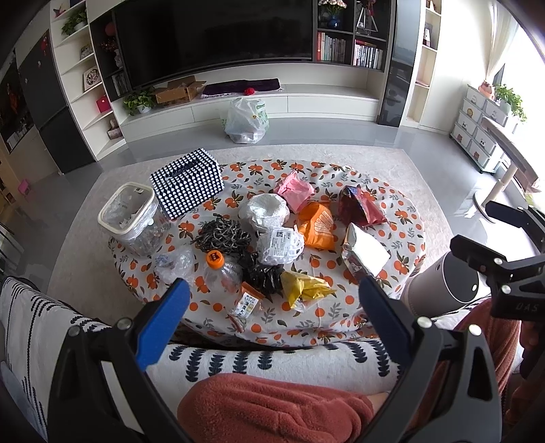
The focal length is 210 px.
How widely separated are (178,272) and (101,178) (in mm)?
1818

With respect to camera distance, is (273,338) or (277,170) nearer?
(273,338)

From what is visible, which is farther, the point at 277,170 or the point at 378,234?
the point at 277,170

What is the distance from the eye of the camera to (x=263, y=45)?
1225 millimetres

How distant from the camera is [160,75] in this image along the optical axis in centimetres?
132.4

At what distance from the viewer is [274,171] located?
66.3 cm

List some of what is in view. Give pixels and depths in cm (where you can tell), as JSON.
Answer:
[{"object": "grey cylinder", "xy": [446, 283]}, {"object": "orange-print cloth", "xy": [402, 211], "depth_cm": 54.1}, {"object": "filled plastic bag", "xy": [245, 119], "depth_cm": 141.4}, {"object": "red bag", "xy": [359, 206], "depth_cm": 47.1}, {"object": "orange snack bag", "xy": [317, 225], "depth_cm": 48.1}, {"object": "dotted tissue box", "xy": [187, 182], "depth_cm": 51.4}]

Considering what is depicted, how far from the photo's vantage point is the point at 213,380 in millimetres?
202

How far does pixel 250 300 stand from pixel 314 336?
0.228 m

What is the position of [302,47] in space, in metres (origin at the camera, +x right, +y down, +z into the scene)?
(0.230, -1.395, 1.232)

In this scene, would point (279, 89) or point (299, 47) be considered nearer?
point (299, 47)

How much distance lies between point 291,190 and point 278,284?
261 mm

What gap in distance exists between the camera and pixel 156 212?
1.516 ft

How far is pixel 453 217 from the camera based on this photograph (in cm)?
100.4

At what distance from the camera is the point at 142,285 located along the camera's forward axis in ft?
1.418

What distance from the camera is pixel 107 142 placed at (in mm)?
1771

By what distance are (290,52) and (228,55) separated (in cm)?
50.8

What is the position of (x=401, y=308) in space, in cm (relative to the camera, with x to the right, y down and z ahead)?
(5.9, 4.0, 7.8)
